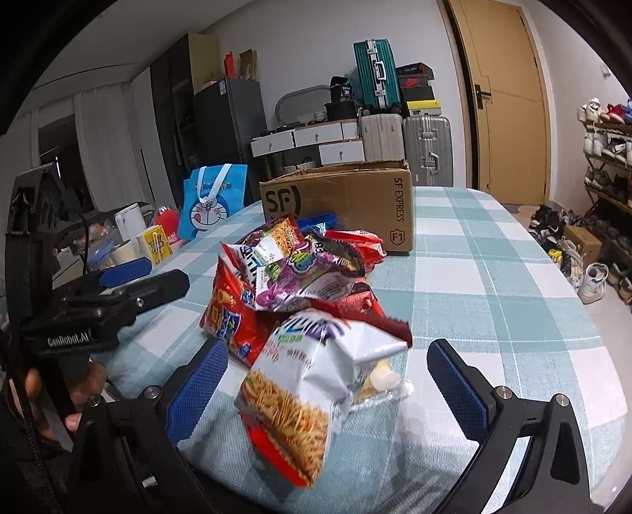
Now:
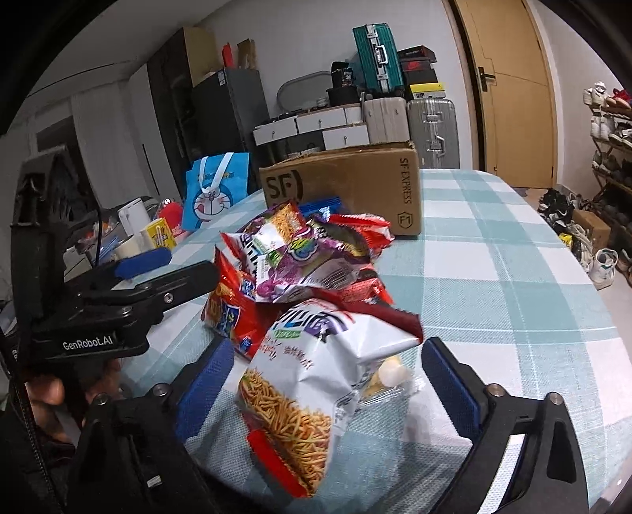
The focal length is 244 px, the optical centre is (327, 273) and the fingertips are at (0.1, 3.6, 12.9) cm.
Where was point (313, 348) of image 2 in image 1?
[314, 351]
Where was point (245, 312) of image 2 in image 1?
[246, 320]
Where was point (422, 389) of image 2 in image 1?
[412, 393]
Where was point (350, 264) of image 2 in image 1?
[345, 278]
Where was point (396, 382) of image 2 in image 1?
[387, 387]
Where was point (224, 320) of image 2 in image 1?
[224, 327]
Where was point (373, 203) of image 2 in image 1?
[368, 220]
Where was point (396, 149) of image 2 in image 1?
[391, 169]
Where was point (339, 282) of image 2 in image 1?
[335, 294]
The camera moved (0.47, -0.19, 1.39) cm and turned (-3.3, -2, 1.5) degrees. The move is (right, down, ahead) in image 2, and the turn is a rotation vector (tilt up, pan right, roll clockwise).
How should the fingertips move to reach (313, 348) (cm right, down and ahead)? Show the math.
Match in image 1: (314, 351)
Lens distortion: small
With the camera's turn undone = (314, 351) rotated by (3.3, 2, -1.5) degrees = (325, 336)
Disparity in x = 325 − 313 = 12 px
Pixels from centre = 325 − 327 = -2 px
Depth = (focal length × move right − pixels from centre × move ahead) ÷ disparity = (244 × 0.47 − (-2) × 1.39) ÷ 12 = (114.68 − (-2.78)) ÷ 12 = 117.46 ÷ 12 = 9.8 cm
Right of the camera ≈ -0.6 cm
Down from the camera ≈ 3.2 cm
Offset = (right, down, depth) − fingertips = (-0.6, 3.2, 9.8) − (0.1, 3.6, 12.9) = (-0.7, -0.4, -3.1) cm
Between the fingers? maybe
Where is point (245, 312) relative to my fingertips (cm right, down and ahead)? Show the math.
Match in image 1: (246, 320)
Lens distortion: small
With the camera's turn undone = (246, 320) rotated by (3.3, 2, -1.5) degrees = (257, 307)
Disparity in x = 257 − 245 = 12 px
Pixels from centre = 257 − 327 = -70 px
Depth = (focal length × move right − pixels from centre × move ahead) ÷ disparity = (244 × 0.47 − (-70) × 1.39) ÷ 12 = (114.68 − (-97.3)) ÷ 12 = 211.98 ÷ 12 = 17.7 cm
Right of the camera ≈ -6.3 cm
Down from the camera ≈ 3.0 cm
Offset = (right, down, depth) − fingertips = (-6.3, 3.0, 17.7) − (0.1, 3.6, 12.9) = (-6.4, -0.6, 4.8) cm
Between the fingers? no
